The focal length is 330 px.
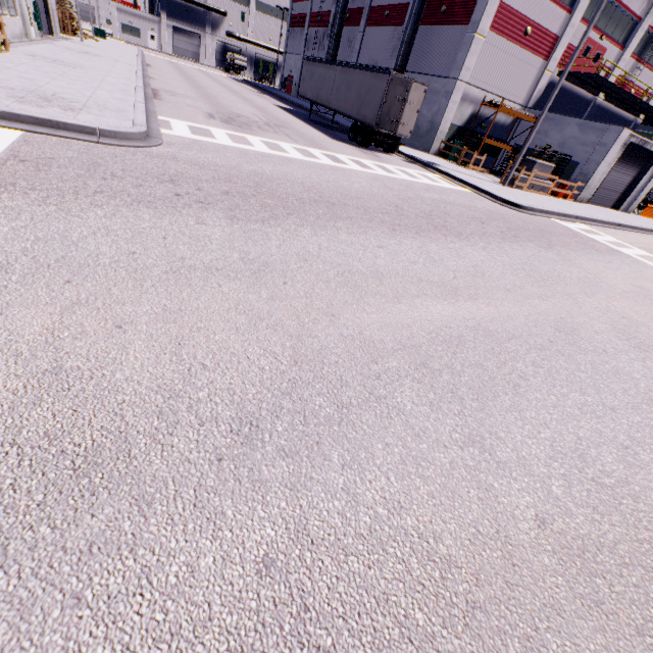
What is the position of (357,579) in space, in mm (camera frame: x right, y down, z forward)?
(197, 1595, 2062)

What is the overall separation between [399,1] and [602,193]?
23.5 metres

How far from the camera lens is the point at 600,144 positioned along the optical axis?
22.6m

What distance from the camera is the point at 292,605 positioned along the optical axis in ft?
6.17

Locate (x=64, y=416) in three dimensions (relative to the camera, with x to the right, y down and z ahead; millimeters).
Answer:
(-1941, 670, 2422)

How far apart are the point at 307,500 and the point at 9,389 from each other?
241 centimetres

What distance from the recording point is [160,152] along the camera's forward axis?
338 inches

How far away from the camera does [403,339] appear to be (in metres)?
4.38

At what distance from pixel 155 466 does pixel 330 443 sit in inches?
52.5

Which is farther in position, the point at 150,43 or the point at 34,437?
the point at 150,43

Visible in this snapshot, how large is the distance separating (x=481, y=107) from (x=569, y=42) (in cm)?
826

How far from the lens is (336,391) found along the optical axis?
130 inches

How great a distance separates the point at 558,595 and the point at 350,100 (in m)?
25.7

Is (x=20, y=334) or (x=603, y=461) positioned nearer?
(x=20, y=334)

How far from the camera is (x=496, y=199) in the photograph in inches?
643

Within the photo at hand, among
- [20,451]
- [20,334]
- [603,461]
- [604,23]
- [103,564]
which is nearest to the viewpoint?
[103,564]

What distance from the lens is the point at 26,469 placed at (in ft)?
6.86

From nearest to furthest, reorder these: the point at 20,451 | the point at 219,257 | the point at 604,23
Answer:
the point at 20,451, the point at 219,257, the point at 604,23

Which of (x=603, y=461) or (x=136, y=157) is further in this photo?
(x=136, y=157)

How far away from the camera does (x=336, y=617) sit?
1886 millimetres

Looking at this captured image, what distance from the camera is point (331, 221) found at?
752 centimetres

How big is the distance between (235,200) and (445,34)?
90.5 feet

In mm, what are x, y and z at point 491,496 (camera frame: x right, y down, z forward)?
(1405, 1448, 2783)
